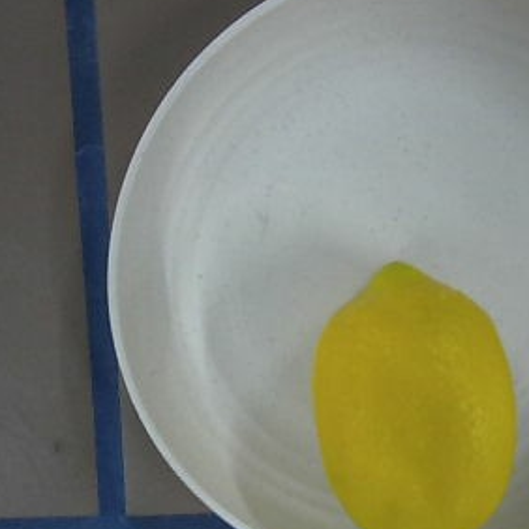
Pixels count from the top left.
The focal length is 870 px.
Would the test x < width / 2 evaluate to true for the lemon?
no
For a product photo, which of the lemon or the plate @ 353,143 would need the bigger light tent?
the plate
If something struck the lemon on its left as seen in the photo, would the lemon move toward the edge or the middle of the frame?
the edge
Suppose the length of the plate @ 353,143 minus the length of the lemon came out below zero. Must something have gone wrong?
yes
